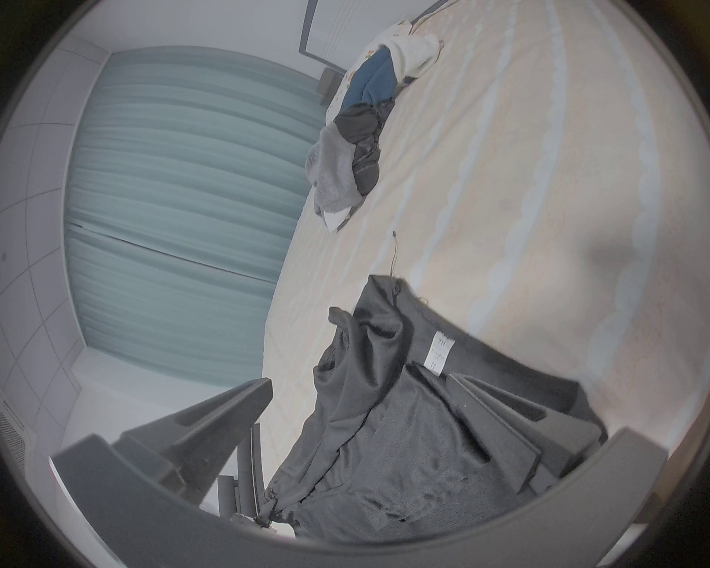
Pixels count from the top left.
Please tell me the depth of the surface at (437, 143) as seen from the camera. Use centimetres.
18.8 cm.

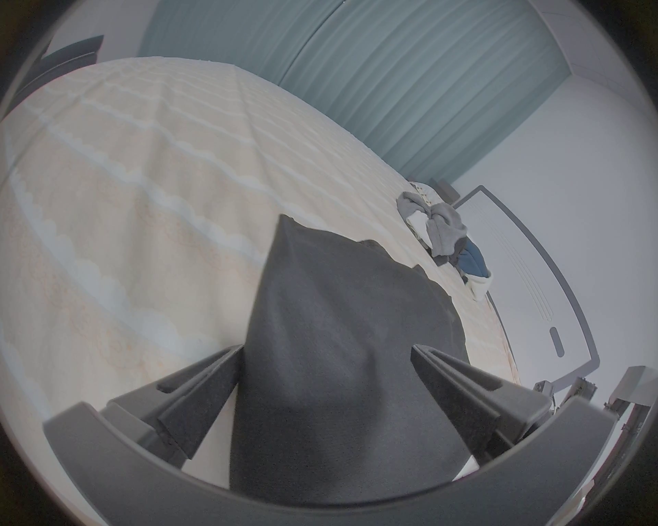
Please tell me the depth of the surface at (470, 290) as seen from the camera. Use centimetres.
53.8 cm.

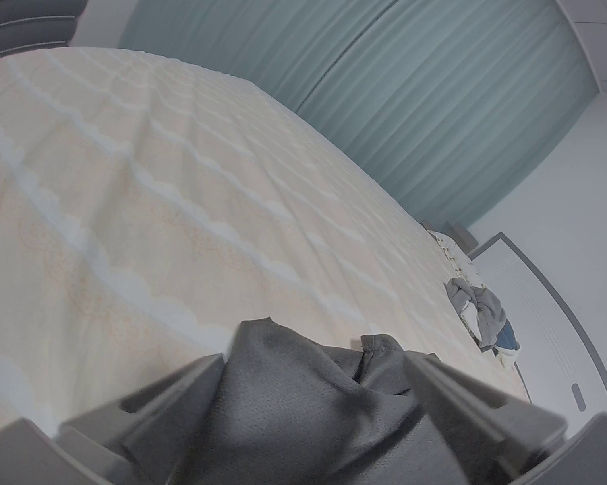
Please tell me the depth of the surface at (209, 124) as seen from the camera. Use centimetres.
26.8 cm.

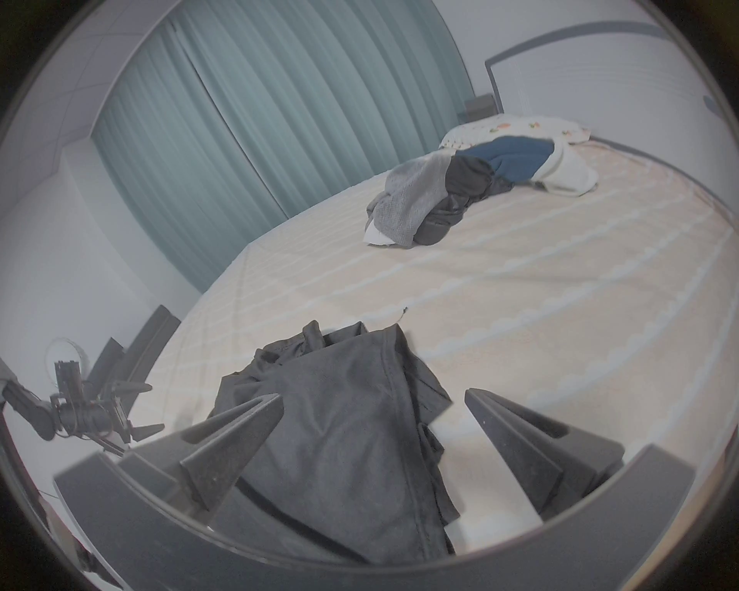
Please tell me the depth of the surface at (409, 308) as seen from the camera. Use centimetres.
24.2 cm.

